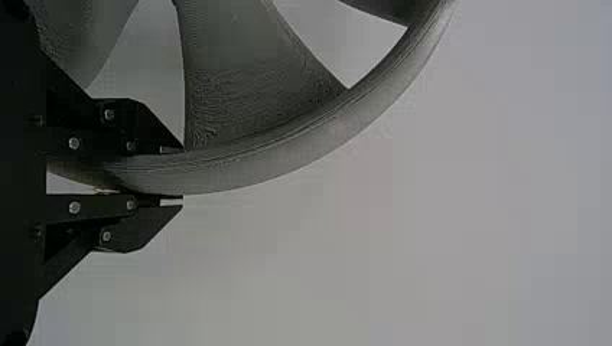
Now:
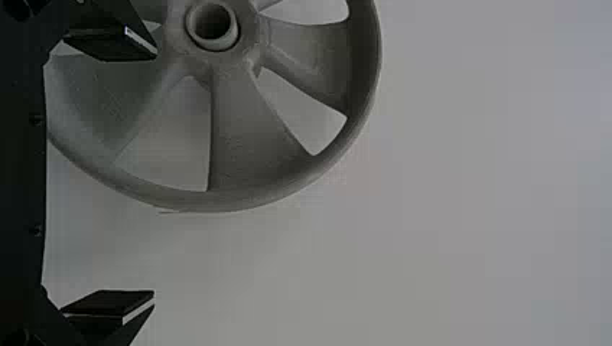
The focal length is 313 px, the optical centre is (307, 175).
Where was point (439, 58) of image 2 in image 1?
[526, 0]
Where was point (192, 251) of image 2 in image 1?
[176, 238]
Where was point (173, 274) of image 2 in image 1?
[152, 263]
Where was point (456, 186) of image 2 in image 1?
[534, 183]
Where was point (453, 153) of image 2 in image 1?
[534, 136]
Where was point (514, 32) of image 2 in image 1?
out of view
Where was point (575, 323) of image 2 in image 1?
out of view
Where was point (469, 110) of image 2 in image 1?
[565, 75]
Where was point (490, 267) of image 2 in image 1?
[575, 301]
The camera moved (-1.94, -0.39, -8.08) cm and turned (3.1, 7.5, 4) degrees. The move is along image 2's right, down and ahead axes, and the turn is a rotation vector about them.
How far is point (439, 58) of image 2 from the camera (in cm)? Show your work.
Match in image 1: (526, 0)
Lens distortion: small
Corrected for the turn = (526, 0) rotated by (-3.1, -7.5, -4) degrees = (454, 21)
Parallax in y = 21 − 58 = -37 px
Pixels from centre = 21 − 175 = -154 px
Depth = (focal length × move down − pixels from centre × move ahead) ÷ parallax = (313 × (-0.39) − (-154) × (-8.08)) ÷ (-37) = (-122.07 − 1244.32) ÷ (-37) = -1366.39 ÷ (-37) = 36.9 cm
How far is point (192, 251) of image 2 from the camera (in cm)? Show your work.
Match in image 1: (176, 238)
Lens distortion: small
Corrected for the turn = (176, 238) rotated by (-3.1, -7.5, -4) degrees = (128, 272)
Parallax in x = 128 − 192 = -64 px
Pixels from centre = 128 − 307 = -179 px
Depth = (focal length × move right − pixels from centre × move ahead) ÷ parallax = (313 × (-1.94) − (-179) × (-8.08)) ÷ (-64) = (-607.22 − 1446.32) ÷ (-64) = -2053.54 ÷ (-64) = 32.1 cm
